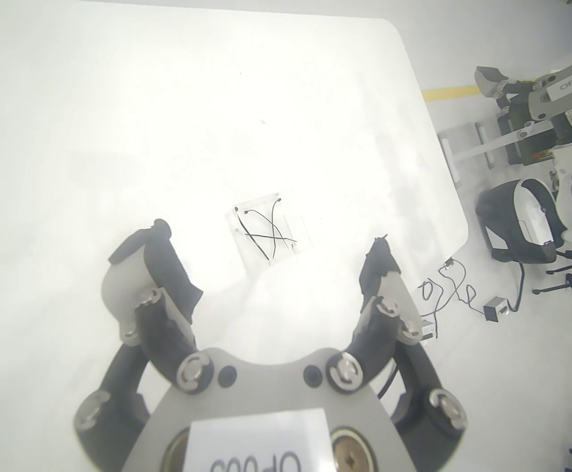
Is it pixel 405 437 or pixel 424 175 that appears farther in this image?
pixel 424 175

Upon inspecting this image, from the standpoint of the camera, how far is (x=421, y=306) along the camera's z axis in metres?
1.444

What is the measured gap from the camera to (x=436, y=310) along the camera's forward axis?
1498 mm

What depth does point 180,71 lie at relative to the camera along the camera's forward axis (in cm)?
28.6

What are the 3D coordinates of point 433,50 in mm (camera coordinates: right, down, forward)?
(1406, -1633, 1771)

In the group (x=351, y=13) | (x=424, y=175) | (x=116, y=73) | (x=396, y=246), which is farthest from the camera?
(x=351, y=13)

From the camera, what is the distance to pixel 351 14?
1.429 metres

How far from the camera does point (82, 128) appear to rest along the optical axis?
23.4 cm

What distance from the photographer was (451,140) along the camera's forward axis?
1.754m

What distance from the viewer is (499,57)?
7.361 feet

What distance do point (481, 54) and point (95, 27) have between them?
3.435m

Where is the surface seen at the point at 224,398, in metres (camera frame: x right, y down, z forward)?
(-0.014, 0.045, 0.054)

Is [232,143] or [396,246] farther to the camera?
[396,246]

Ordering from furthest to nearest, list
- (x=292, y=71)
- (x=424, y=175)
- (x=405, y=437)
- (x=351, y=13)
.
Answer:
(x=351, y=13) > (x=424, y=175) > (x=292, y=71) > (x=405, y=437)

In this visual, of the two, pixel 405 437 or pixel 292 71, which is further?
pixel 292 71

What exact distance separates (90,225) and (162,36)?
28.0 centimetres

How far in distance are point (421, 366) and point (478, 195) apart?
8.608 ft

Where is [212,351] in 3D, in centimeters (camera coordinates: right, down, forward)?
(-2.0, 3.8, 6.4)

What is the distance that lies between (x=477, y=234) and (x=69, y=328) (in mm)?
2611

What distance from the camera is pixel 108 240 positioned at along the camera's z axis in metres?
0.230

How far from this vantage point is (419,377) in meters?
0.072

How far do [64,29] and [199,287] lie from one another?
352 mm

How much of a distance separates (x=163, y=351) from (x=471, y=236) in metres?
2.465
